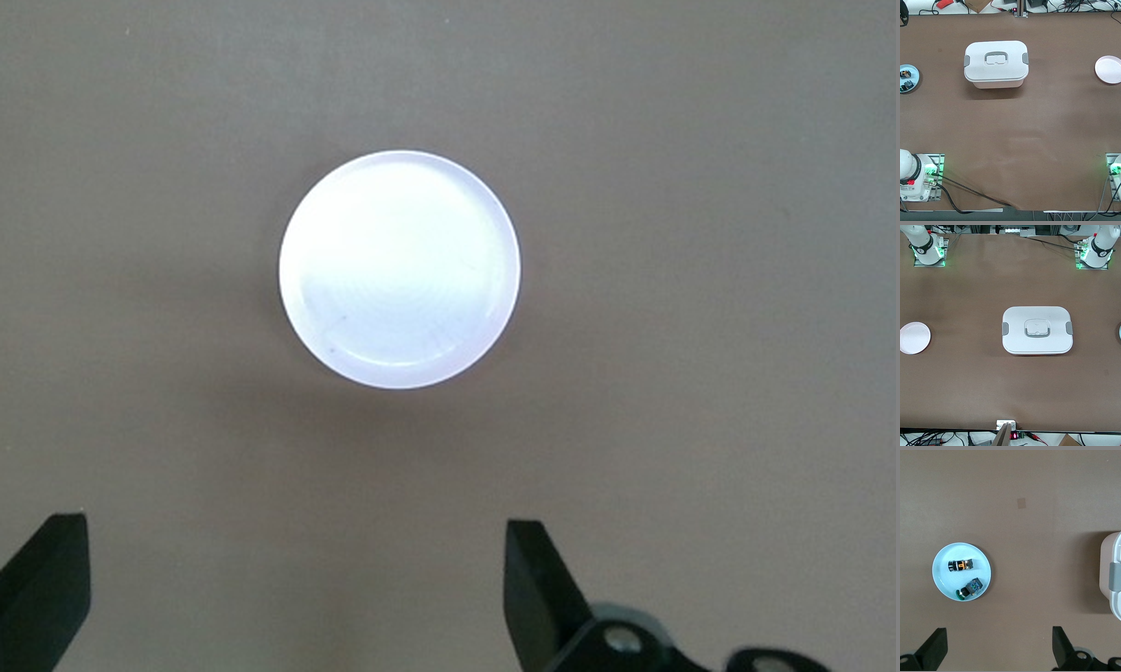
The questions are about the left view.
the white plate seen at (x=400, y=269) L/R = right
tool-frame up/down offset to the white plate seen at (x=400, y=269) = up: 2 cm
